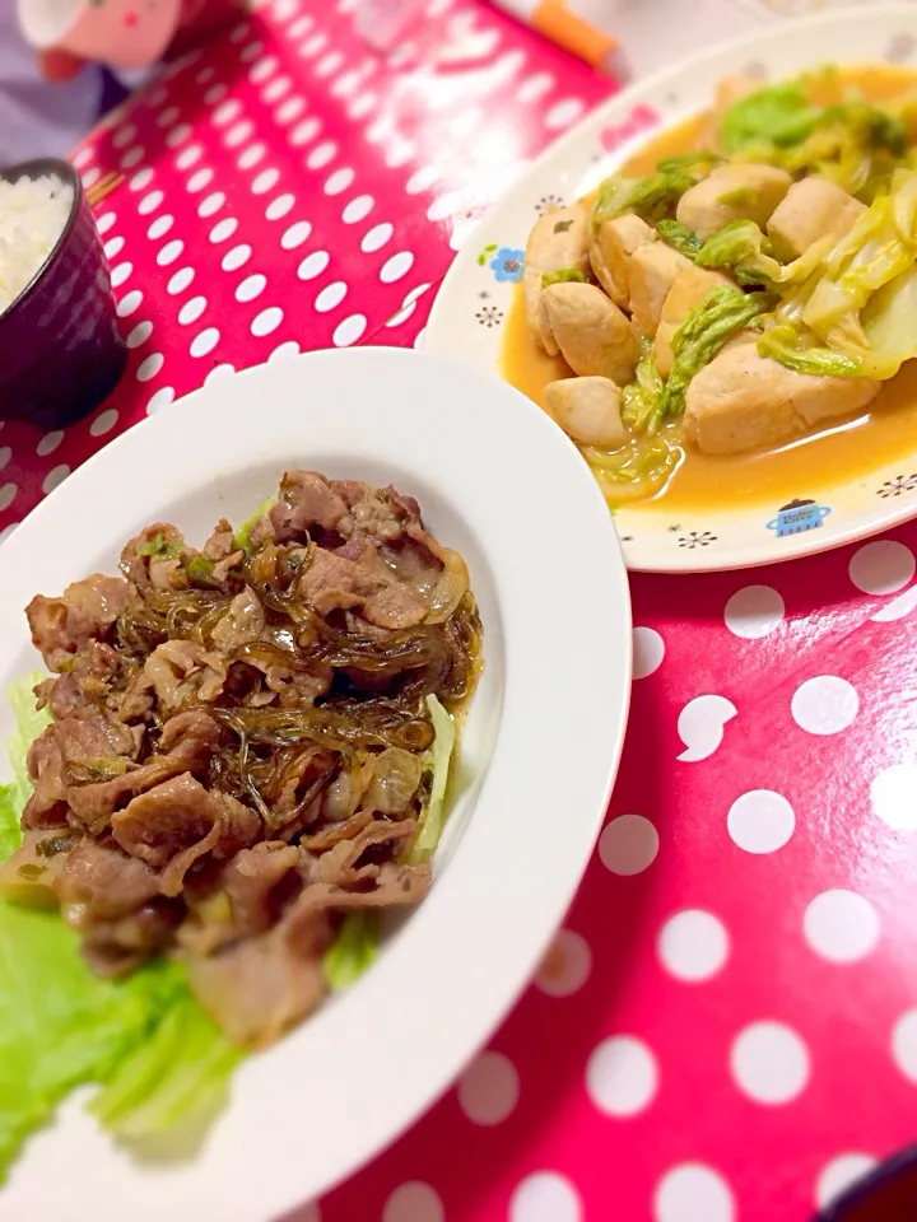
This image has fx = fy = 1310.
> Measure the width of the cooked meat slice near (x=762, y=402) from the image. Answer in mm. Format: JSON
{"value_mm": 32}
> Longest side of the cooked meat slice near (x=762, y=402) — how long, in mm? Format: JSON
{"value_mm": 58}
